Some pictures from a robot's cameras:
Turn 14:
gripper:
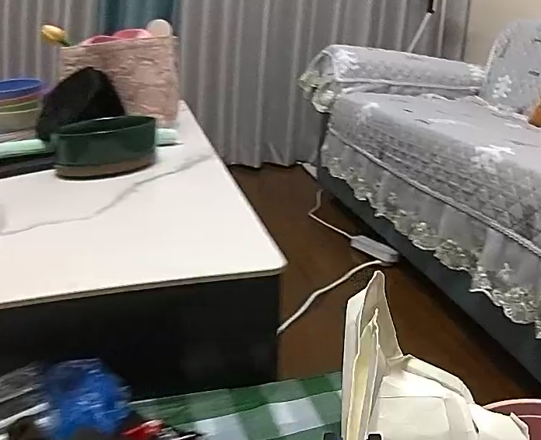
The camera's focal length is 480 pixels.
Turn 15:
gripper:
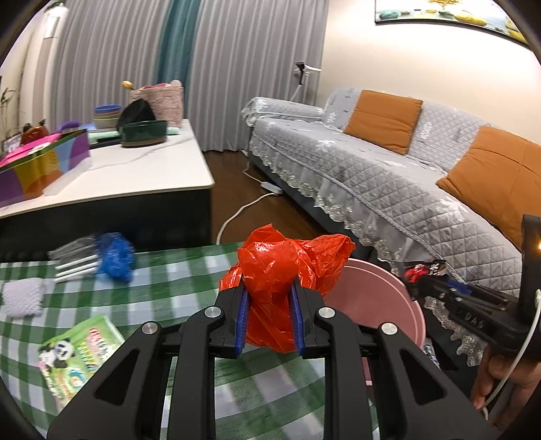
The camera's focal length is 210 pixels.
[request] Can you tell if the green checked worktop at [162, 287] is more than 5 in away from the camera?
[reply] Yes
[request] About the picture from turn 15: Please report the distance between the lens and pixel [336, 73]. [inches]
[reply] 65.2
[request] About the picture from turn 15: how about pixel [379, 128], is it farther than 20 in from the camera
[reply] Yes
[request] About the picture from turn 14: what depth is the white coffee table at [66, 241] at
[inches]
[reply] 15.0
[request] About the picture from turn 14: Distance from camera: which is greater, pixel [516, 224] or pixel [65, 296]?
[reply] pixel [516, 224]
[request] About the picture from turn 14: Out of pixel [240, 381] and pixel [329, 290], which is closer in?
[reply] pixel [240, 381]
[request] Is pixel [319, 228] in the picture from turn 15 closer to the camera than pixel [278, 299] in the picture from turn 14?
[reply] No
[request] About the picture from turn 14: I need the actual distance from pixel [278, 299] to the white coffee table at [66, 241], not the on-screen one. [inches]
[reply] 7.4
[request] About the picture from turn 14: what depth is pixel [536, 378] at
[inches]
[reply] 28.5
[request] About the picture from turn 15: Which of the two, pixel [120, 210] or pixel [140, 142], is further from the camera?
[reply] pixel [140, 142]
